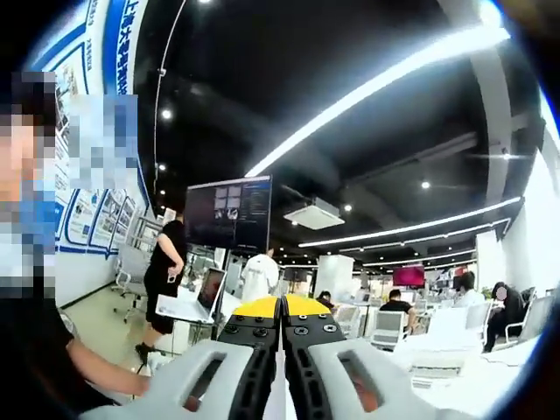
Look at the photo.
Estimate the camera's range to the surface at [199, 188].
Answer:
roughly 997 millimeters
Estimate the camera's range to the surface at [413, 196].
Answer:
roughly 2761 millimeters
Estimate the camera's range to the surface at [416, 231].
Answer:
roughly 3747 millimeters
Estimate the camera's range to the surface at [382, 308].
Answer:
roughly 2018 millimeters
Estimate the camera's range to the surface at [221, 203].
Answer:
roughly 906 millimeters
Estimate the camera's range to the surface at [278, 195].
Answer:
roughly 3649 millimeters
